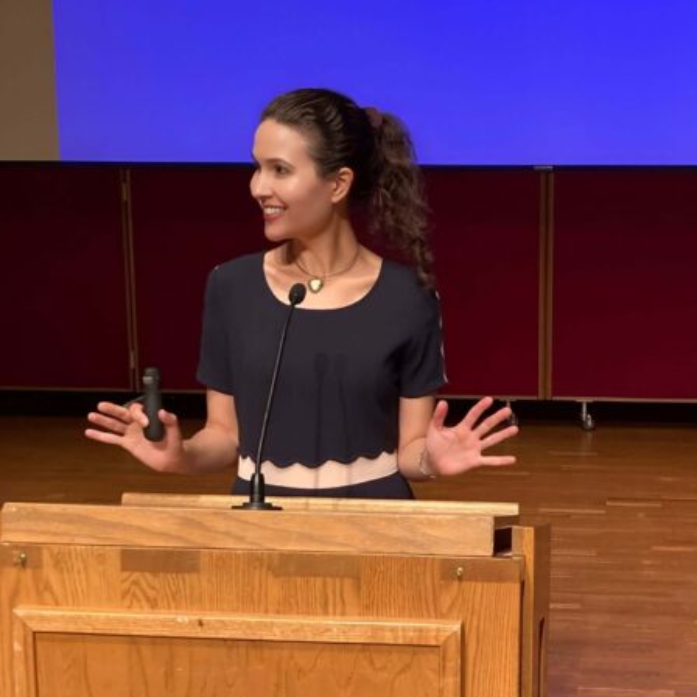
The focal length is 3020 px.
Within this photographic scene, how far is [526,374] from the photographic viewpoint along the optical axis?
1184 cm

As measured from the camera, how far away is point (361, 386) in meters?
4.50

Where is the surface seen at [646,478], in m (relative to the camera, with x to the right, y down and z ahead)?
(1.01, 0.44, 10.20)

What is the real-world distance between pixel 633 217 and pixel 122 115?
198 cm

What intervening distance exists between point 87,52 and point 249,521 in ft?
27.8

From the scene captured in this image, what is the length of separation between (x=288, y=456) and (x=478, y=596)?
4.90 feet

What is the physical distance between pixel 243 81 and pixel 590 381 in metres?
1.81

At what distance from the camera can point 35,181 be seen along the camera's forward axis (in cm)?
1221

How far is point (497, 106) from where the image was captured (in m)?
11.1

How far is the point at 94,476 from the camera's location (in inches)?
413

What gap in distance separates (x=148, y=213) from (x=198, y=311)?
1.50 feet

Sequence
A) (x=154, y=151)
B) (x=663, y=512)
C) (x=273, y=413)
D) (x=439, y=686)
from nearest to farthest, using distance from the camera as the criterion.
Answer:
(x=439, y=686), (x=273, y=413), (x=663, y=512), (x=154, y=151)

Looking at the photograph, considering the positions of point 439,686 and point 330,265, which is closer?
point 439,686

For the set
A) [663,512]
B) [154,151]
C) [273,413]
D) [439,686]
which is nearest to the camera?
[439,686]

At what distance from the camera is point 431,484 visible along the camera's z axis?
1029 cm

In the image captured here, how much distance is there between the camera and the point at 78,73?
37.8ft

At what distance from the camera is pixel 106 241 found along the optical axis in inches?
479

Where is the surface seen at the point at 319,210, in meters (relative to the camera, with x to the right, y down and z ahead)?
(-0.04, -0.20, 4.49)

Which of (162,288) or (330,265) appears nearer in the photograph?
(330,265)

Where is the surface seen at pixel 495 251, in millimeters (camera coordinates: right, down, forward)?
(568, -375, 11682)

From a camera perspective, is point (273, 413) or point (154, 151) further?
point (154, 151)

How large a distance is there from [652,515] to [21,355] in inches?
155

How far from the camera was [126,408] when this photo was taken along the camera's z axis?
162 inches
